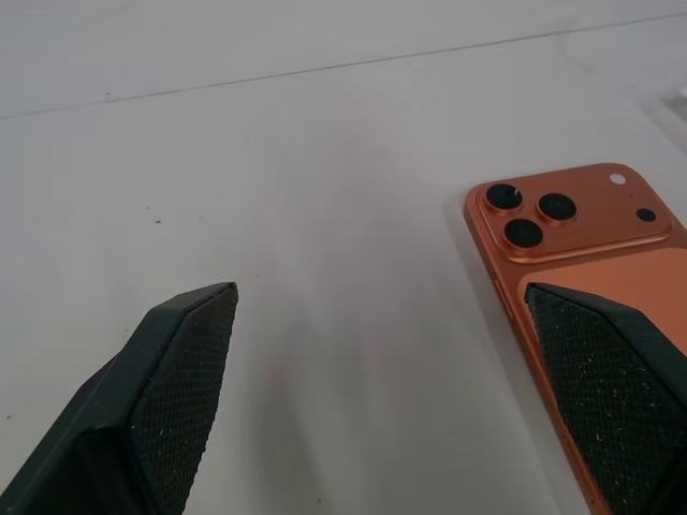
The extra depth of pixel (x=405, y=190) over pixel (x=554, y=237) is 0.029 meters.
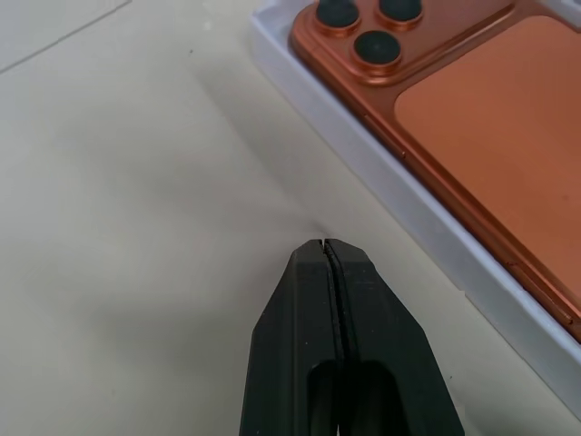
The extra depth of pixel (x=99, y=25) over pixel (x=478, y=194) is 0.049 meters.
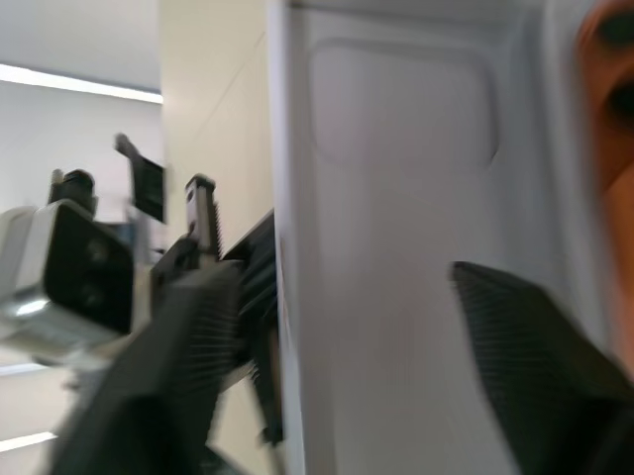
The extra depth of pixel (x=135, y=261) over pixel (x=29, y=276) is 0.040 meters.
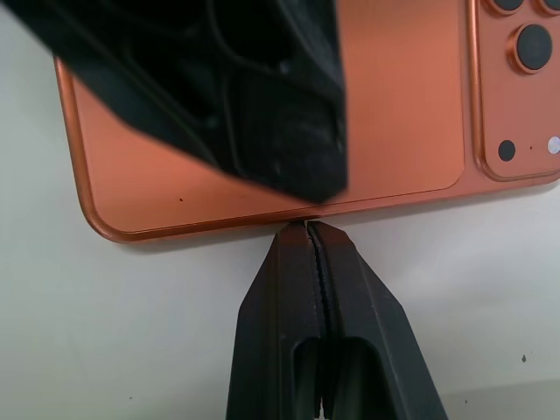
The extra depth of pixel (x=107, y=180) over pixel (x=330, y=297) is 0.020 meters.
